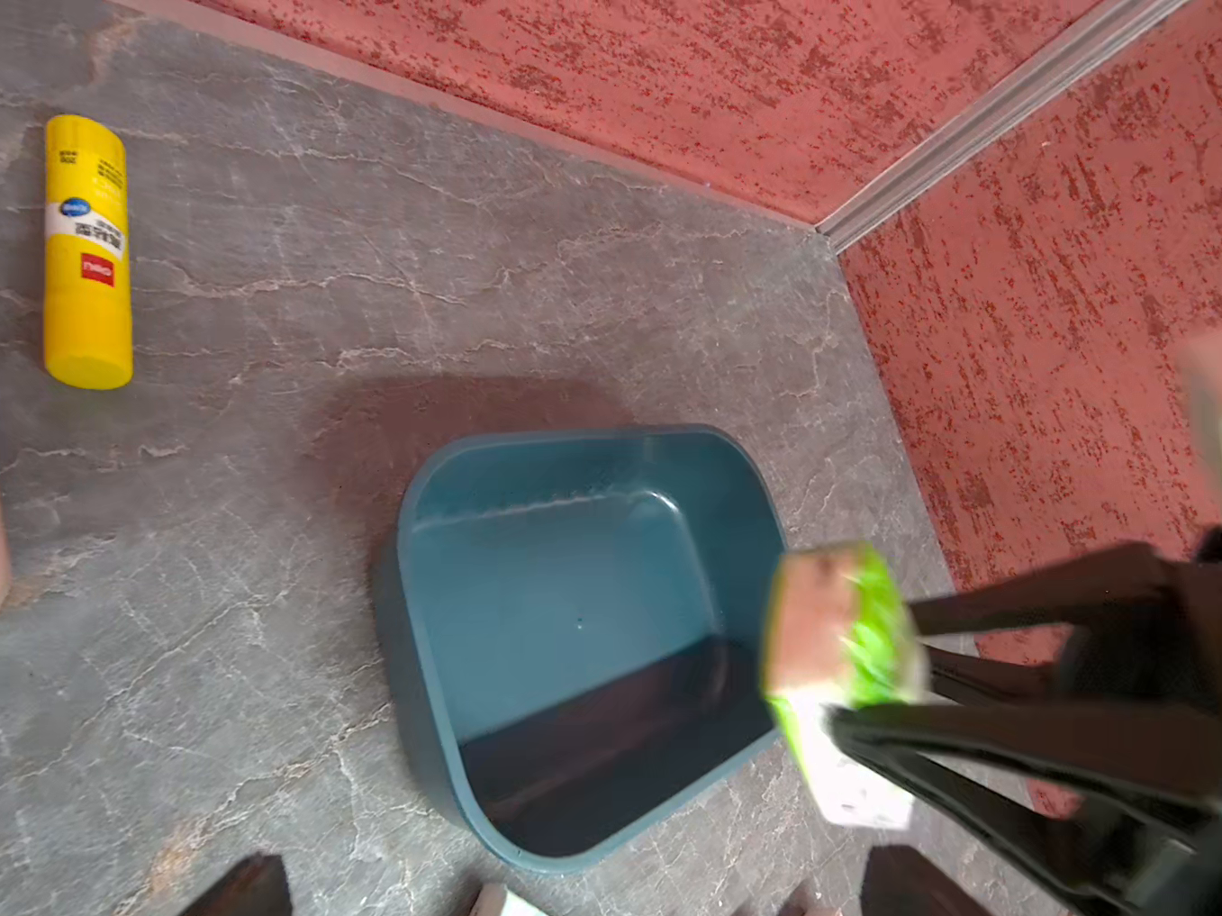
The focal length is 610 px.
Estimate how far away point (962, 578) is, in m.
0.712
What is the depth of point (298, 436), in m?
0.274
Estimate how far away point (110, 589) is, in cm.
21.8
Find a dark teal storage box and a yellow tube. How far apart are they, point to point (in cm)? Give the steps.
Dark teal storage box: pixel (575, 568), depth ≈ 34.4 cm
Yellow tube: pixel (89, 321), depth ≈ 21.5 cm
Difference across the image ≈ 19.4 cm
Depth difference = 34.4 - 21.5 = 12.9 cm
Straight-line distance = sqrt(difference across the image^2 + depth difference^2) = sqrt(19.4^2 + 12.9^2) = 23.3 cm
